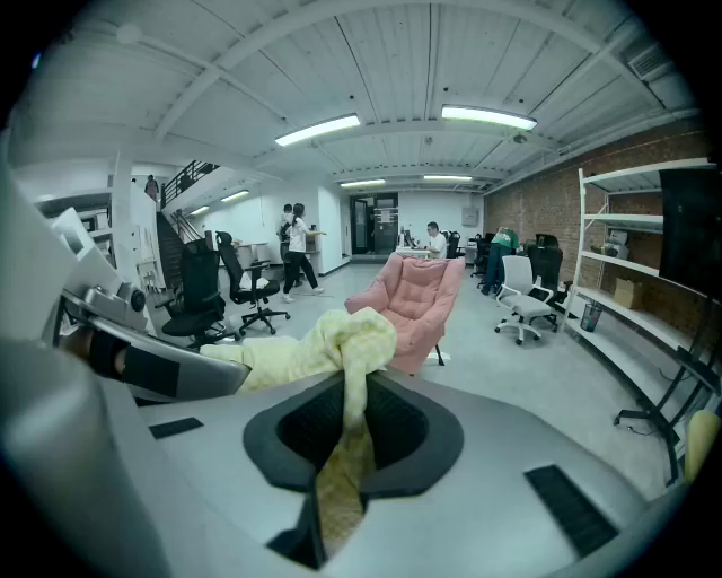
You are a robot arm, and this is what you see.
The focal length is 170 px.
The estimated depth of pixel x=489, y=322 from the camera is 1.84m.
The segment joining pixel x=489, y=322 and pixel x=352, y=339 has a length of 2.42m.
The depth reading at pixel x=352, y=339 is 0.10m.
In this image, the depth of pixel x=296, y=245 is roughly 2.88m.
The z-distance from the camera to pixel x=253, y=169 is 2.86m.
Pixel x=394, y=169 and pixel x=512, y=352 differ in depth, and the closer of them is pixel x=512, y=352.
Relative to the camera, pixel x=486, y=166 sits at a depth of 3.20m.
